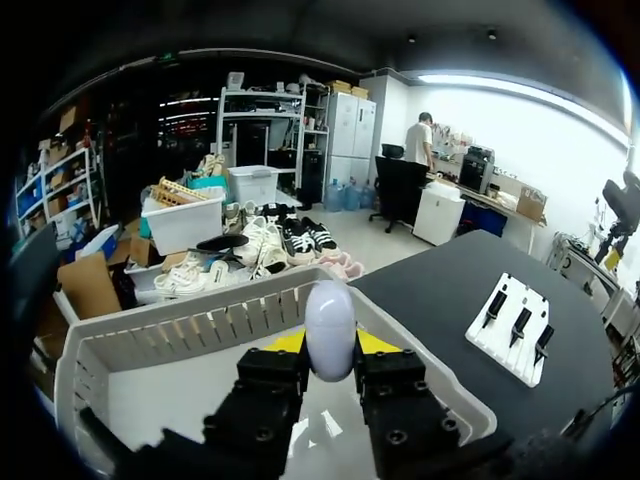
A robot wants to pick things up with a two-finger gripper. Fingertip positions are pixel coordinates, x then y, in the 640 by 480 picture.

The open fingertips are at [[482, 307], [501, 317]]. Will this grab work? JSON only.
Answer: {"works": true}

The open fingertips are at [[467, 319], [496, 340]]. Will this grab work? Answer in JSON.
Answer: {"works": false, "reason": "misses"}

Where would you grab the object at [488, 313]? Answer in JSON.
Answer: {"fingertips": [[482, 306], [501, 319]]}

